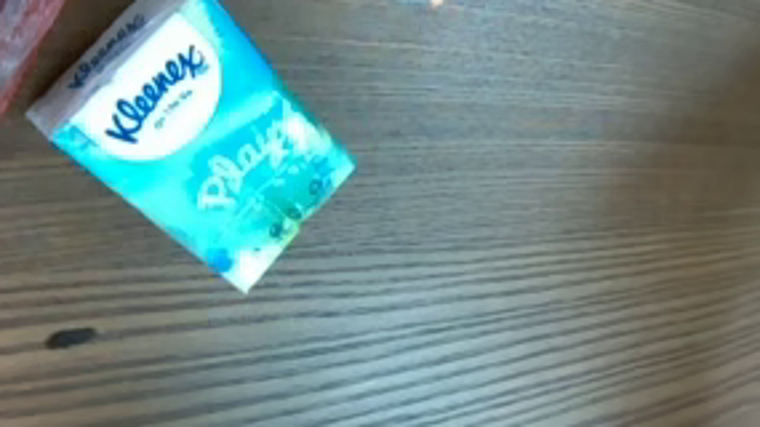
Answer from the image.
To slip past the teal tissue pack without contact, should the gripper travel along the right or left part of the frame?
right

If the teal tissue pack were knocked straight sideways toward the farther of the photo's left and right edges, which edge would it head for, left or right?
right

